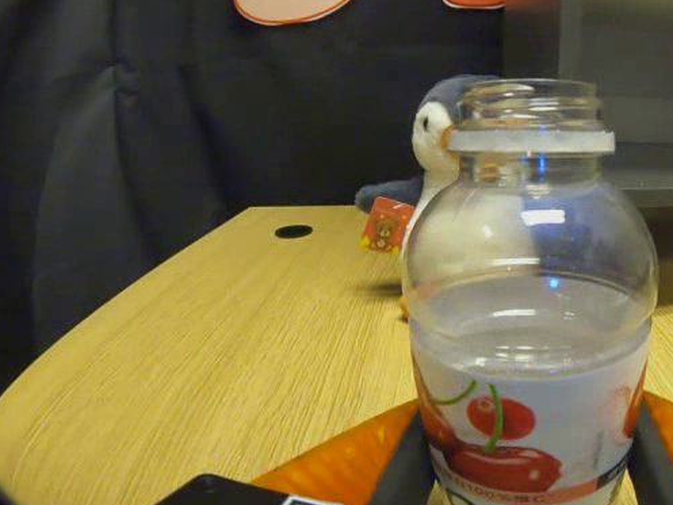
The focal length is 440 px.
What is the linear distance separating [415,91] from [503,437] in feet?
2.317

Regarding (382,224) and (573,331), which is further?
(382,224)

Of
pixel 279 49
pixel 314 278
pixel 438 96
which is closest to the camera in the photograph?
pixel 438 96

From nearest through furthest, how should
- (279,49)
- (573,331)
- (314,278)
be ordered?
(573,331) → (314,278) → (279,49)

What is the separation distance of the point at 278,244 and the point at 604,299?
551 mm

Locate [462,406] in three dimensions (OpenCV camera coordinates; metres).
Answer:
(0.027, 0.043, 0.097)

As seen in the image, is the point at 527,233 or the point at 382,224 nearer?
the point at 527,233

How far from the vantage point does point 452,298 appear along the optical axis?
98mm

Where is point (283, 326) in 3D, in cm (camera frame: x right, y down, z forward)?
(-5.2, 7.6, 39.7)

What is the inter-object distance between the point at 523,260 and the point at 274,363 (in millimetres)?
290

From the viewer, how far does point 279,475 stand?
4.19 inches

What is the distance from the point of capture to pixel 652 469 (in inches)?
3.14

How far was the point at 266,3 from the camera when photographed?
2.285 ft

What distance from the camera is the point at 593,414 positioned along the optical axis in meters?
0.084

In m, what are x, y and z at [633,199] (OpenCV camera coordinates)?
(0.209, -0.041, 0.253)

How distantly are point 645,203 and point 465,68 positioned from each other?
508 mm

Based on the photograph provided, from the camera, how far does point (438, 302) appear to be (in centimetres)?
10.1

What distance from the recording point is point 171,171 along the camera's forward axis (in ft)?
2.912

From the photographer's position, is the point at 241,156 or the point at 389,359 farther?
the point at 241,156

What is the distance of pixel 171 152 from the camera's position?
0.871m

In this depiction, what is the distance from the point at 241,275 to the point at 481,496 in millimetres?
442

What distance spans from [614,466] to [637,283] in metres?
0.066

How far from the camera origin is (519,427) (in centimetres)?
8.9
